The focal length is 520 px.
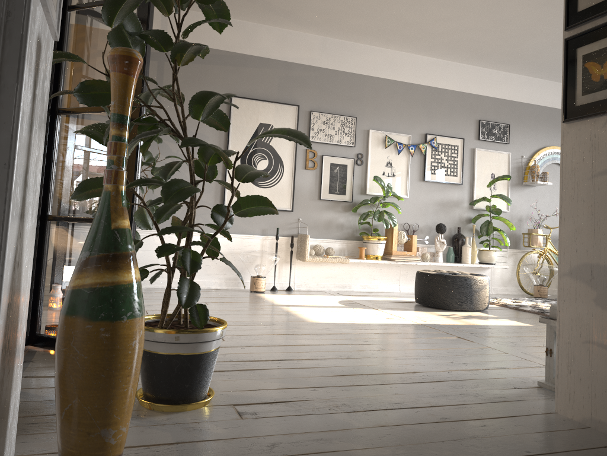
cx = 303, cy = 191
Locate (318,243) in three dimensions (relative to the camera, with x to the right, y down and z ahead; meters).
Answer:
(0.18, 0.59, 6.11)

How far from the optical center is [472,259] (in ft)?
21.5

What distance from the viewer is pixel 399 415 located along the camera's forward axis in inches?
77.5

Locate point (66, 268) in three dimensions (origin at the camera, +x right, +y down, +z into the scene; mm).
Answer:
(-1180, 378, 2612)

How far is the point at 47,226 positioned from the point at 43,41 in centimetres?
158

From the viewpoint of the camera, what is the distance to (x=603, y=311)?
76.8 inches

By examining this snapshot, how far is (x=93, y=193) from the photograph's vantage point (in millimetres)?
2183

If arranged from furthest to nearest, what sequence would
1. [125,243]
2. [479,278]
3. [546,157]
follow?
[546,157], [479,278], [125,243]

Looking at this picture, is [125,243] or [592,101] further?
[592,101]

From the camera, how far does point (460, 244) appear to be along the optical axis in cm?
656

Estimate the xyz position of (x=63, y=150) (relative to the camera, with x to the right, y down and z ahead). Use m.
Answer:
(-1.24, -0.21, 2.70)

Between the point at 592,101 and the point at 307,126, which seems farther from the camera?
the point at 307,126

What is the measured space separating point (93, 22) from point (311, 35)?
384cm

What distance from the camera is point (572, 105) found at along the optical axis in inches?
84.5

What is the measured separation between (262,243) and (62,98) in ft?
11.2

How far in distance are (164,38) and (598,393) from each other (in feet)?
6.78

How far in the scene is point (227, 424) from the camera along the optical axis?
69.9 inches

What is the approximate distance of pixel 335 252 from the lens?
6175 millimetres

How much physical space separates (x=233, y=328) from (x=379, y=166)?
11.4 feet

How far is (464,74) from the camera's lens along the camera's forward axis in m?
6.94

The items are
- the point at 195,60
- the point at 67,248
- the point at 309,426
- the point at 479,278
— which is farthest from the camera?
the point at 195,60

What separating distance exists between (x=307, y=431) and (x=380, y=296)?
4181 millimetres

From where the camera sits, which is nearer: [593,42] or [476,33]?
[593,42]
